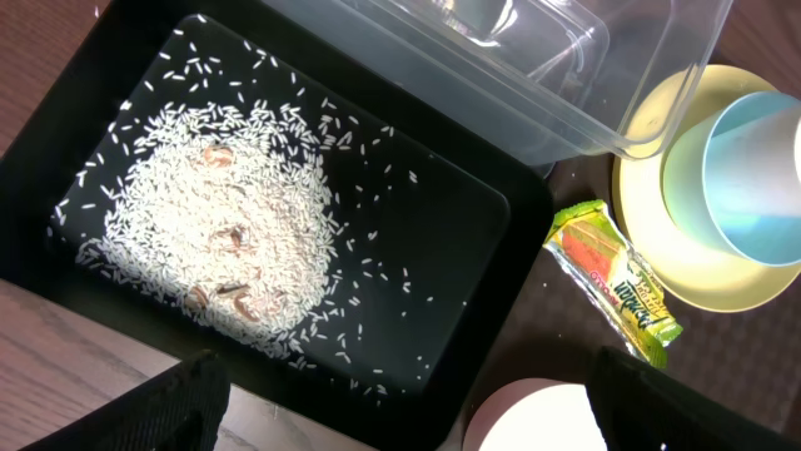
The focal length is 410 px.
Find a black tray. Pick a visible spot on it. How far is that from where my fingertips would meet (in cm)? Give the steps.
Where the fingertips would meet: pixel (399, 370), depth ≈ 9.5 cm
Black tray: pixel (463, 223), depth ≈ 28.1 cm
Ahead = object depth − fingertip depth = 28.1 − 9.5 = 18.6 cm
Right of the fingertips ≈ 4.2 cm
Down from the fingertips ≈ -3.5 cm
Distance = √(ahead² + right² + down²) = √(18.6² + 4.2² + (-3.5)²) = 19.4 cm
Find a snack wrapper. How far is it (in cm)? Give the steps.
Position in the image: (598, 258)
Opposite edges: (593, 304), (644, 262)
Span in the image = √((644 − 593)² + (304 − 262)²) = 66 px
Real span ≈ 4.9 cm
Distance = focal length × real span ÷ span in the image = 410 × 4.9 ÷ 66 = 30.4 cm
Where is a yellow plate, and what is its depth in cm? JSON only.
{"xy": [714, 279], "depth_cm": 31.6}
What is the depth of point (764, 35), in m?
0.34
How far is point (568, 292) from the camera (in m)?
0.29
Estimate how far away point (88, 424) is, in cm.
6.1
